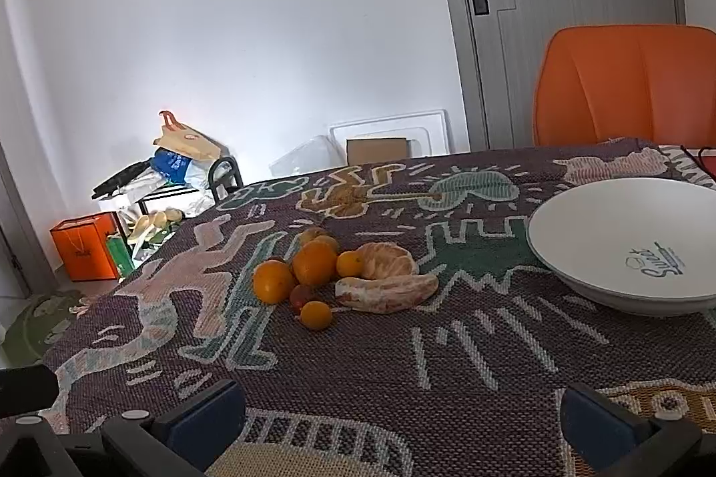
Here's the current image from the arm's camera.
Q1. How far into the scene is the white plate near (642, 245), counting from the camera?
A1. 16.0 inches

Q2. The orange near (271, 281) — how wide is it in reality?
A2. 1.5 inches

